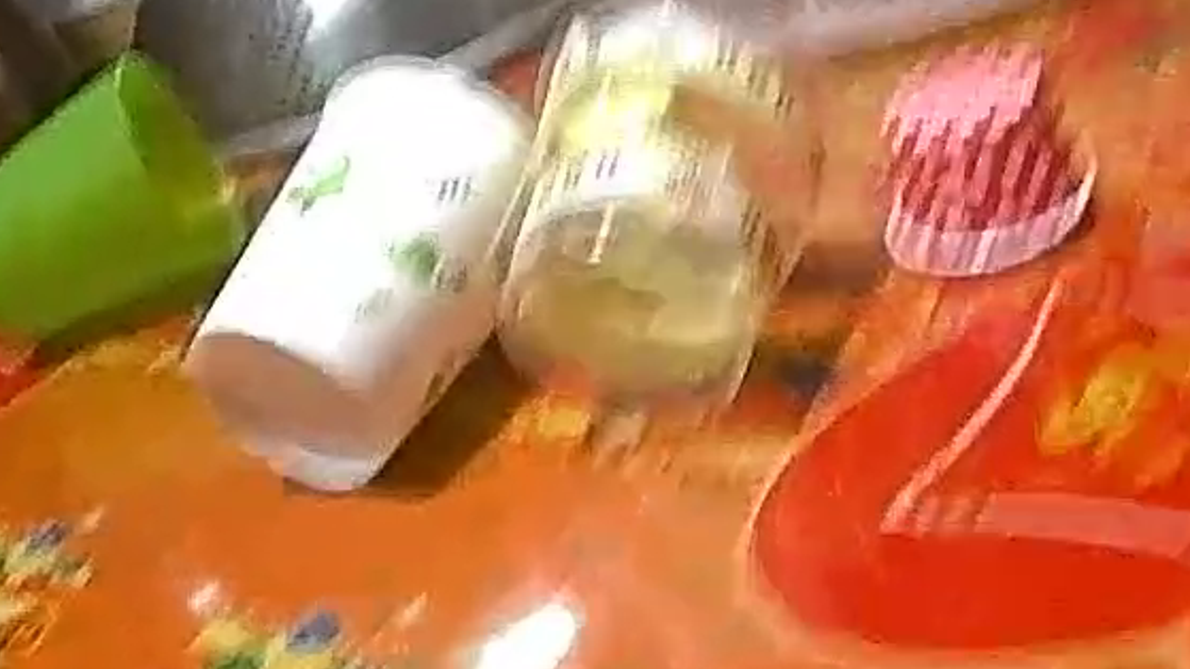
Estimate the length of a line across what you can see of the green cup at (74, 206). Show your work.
Real size: about 7.0 cm
Endpoints: (28, 134), (144, 312)
Size in the image = sqrt((144 - 28)^2 + (312 - 134)^2) = 212 px
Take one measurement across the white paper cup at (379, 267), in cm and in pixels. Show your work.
Real size: about 10.5 cm
Endpoints: (268, 464), (484, 84)
Size in the image = sqrt((484 - 268)^2 + (464 - 84)^2) = 437 px
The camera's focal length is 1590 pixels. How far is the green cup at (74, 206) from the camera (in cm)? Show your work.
Depth = focal length * real size / size in the image = 1590 * 7.0 / 212 = 52.5 cm
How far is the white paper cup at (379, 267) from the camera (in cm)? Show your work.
Depth = focal length * real size / size in the image = 1590 * 10.5 / 437 = 38.2 cm
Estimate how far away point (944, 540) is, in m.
0.281
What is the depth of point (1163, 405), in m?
0.281
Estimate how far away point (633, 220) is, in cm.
31.7
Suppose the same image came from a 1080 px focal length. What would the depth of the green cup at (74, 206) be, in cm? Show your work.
Depth = focal length * real size / size in the image = 1080 * 7.0 / 212 = 35.7 cm
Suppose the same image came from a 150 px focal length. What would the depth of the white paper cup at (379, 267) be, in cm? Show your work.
Depth = focal length * real size / size in the image = 150 * 10.5 / 437 = 3.6 cm
